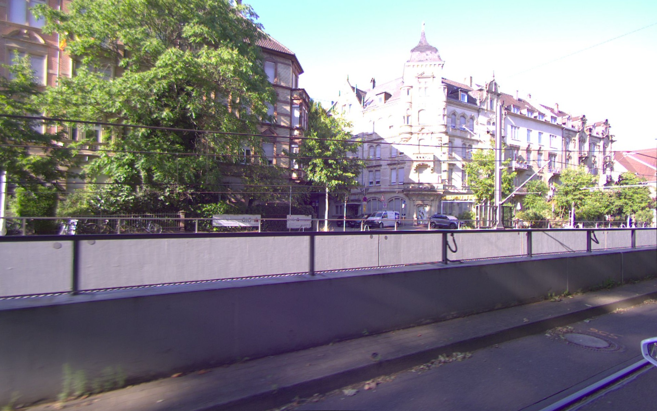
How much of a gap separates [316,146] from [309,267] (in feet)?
36.3

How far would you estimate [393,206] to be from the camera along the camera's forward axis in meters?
44.5

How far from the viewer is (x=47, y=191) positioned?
18309 millimetres

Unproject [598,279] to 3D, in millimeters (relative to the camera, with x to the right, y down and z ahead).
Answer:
(5169, 1335, 6498)

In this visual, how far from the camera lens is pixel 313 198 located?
51.7 meters

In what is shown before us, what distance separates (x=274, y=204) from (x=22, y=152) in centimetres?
1431

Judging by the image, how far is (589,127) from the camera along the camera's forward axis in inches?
2484

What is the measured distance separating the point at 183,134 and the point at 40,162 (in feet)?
27.1

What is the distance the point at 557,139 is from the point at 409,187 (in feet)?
110

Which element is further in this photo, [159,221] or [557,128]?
[557,128]

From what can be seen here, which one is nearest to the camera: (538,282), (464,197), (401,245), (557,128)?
(538,282)

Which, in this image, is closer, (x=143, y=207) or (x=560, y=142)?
(x=143, y=207)

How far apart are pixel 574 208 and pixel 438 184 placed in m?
25.2

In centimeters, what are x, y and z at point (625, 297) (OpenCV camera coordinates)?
(511, 150, 585)

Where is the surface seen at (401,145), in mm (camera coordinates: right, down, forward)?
(9145, -7704, 43511)

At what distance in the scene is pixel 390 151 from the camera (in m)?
44.8

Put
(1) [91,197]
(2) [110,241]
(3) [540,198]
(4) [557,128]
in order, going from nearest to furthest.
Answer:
(2) [110,241], (1) [91,197], (3) [540,198], (4) [557,128]

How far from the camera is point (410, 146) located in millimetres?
42477

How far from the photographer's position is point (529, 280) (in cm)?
527

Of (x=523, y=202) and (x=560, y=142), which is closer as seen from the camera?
(x=523, y=202)

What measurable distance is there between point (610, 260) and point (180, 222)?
21625 millimetres

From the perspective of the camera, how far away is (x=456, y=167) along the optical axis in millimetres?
44132

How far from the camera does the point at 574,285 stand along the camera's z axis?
6.01m
